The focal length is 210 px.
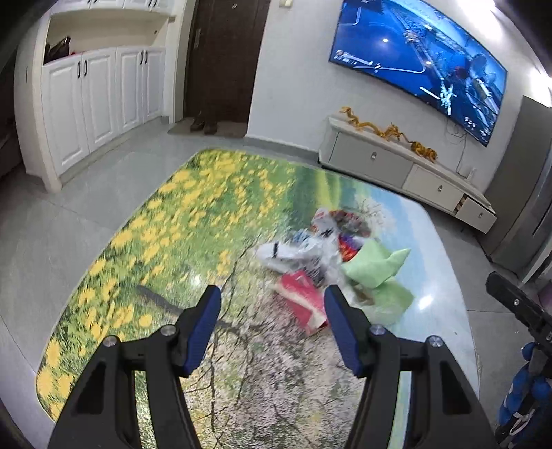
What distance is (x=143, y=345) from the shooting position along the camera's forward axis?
6.4 cm

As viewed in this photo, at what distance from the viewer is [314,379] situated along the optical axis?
0.162 m

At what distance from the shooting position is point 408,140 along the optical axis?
4.195ft

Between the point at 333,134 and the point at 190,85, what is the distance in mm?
1793

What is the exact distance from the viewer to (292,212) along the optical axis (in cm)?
33.4

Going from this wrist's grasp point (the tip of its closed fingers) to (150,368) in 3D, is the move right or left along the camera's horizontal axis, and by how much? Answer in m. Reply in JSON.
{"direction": "left", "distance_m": 0.040}

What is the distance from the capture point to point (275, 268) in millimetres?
236

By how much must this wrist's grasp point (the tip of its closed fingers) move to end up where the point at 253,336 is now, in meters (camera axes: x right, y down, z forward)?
(-0.019, 0.066, 0.056)

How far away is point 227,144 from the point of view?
162.0 cm

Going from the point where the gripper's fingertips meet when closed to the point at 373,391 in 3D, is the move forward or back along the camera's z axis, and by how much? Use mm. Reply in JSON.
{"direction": "back", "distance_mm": 86}

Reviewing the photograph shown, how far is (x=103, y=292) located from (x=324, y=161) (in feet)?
4.496

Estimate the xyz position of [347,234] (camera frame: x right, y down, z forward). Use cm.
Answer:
(10.3, 0.3, 28.1)

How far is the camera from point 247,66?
1612mm

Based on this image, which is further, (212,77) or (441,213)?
(212,77)

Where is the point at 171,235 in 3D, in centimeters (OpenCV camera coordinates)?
(-13.5, 0.4, 25.9)

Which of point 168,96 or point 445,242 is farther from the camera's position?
point 168,96

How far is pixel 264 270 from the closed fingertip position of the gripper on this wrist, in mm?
117

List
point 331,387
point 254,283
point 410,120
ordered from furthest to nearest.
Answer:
point 410,120
point 254,283
point 331,387

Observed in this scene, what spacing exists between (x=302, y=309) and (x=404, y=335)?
0.469ft

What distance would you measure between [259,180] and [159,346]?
1.166ft

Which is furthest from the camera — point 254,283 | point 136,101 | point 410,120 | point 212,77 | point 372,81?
point 212,77

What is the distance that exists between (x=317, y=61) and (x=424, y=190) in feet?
3.944

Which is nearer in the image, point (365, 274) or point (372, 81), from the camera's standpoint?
point (365, 274)

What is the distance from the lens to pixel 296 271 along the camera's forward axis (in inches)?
9.12

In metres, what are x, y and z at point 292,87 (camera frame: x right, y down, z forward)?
(0.139, -1.037, 1.254)

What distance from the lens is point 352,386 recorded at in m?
0.157

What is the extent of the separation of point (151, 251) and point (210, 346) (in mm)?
140
